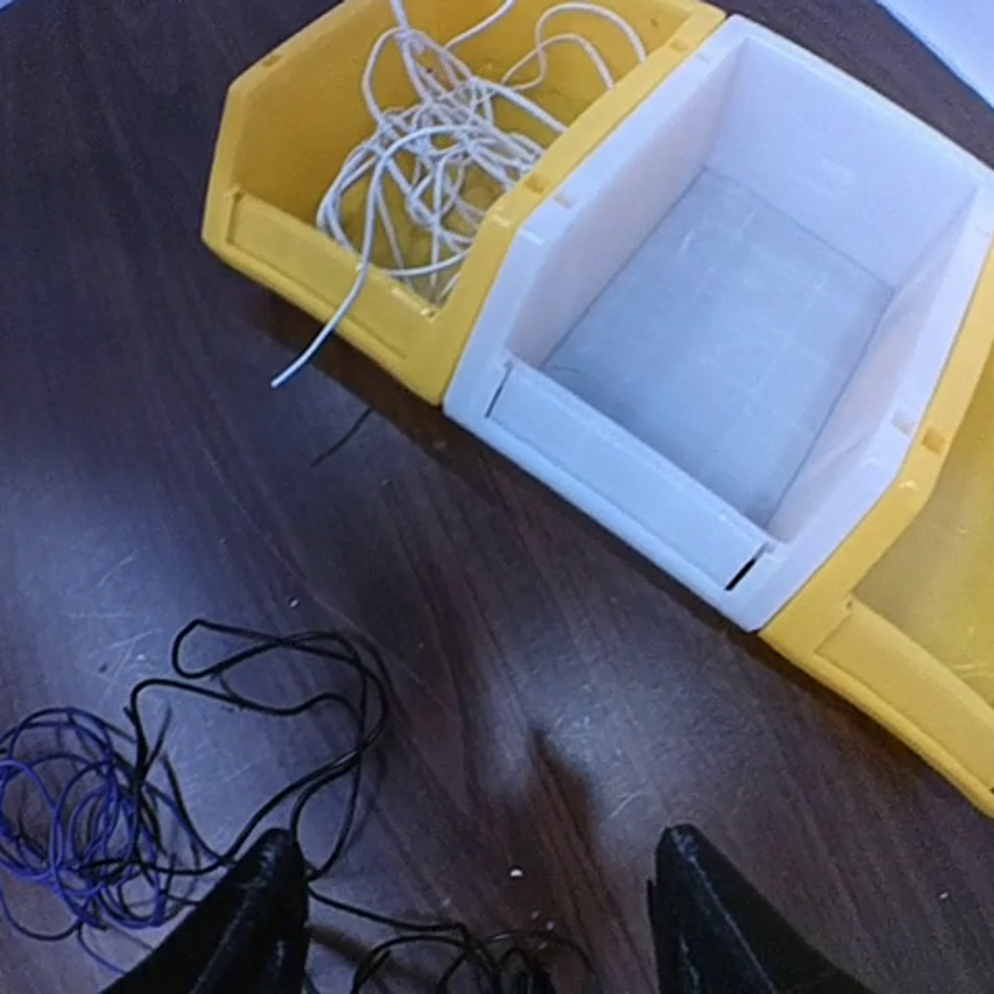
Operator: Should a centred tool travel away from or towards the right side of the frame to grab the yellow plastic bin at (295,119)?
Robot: away from
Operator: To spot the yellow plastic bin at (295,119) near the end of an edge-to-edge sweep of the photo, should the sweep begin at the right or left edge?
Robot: right
